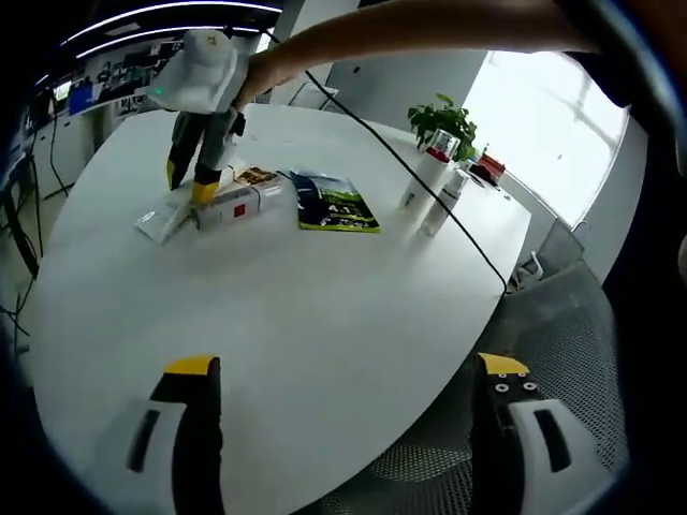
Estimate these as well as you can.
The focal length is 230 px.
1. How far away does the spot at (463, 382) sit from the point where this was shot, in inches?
7.6
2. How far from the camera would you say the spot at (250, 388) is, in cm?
13.1
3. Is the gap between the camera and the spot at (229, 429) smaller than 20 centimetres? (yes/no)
Yes.
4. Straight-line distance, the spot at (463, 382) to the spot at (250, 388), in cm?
20.8
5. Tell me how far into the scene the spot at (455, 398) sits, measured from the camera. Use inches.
7.0
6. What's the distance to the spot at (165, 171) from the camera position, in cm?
27.2
